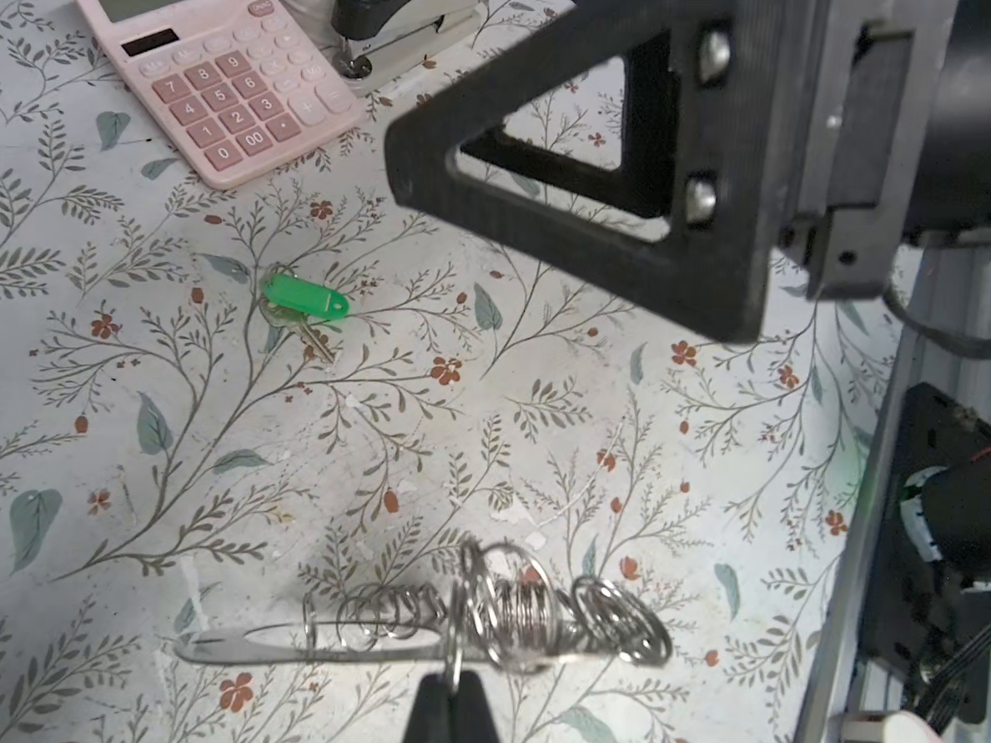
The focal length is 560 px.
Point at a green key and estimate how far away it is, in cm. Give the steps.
Position in the image: (288, 292)
Opposite edges: (264, 284), (348, 311)
Size in the image = sqrt((348 - 264)^2 + (311 - 284)^2) = 88 px
Physical size: about 4.8 cm
Distance from the camera = focal length * physical size / size in the image = 560 * 4.8 / 88 = 30.5 cm
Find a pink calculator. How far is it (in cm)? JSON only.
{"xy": [232, 80], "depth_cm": 35.2}
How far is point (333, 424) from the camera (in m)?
0.298
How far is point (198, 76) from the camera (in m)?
0.345
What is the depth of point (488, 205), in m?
0.117
